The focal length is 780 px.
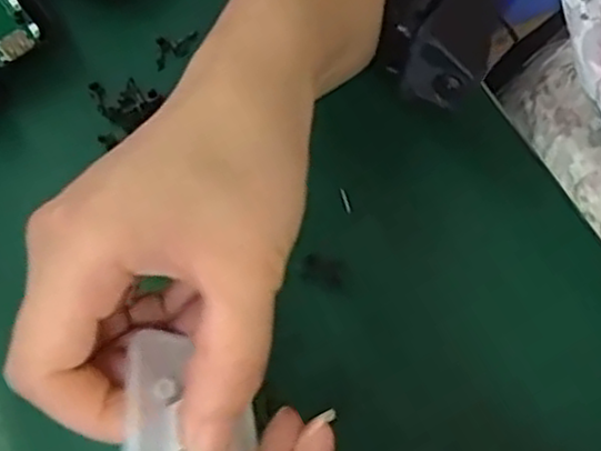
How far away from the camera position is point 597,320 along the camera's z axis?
316 mm

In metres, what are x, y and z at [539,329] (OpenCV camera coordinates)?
(0.097, 0.042, 0.319)

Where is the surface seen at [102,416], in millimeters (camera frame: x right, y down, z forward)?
(-53, 51, 210)

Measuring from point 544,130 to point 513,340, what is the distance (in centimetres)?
10.9

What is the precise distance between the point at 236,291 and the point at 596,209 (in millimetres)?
193

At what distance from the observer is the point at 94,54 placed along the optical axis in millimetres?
367

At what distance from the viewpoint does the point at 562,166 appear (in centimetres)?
35.6

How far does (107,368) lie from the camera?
0.23 m

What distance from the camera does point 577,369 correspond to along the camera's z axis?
12.26 inches

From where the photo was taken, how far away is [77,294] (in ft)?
0.64

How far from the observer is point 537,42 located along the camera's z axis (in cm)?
39.5

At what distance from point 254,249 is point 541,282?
0.16 meters

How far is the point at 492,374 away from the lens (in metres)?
0.32

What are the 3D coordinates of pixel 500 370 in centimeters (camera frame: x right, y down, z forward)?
(8.1, 5.9, 31.7)

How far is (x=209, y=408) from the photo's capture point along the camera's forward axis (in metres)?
0.21

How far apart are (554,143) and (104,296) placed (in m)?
0.24
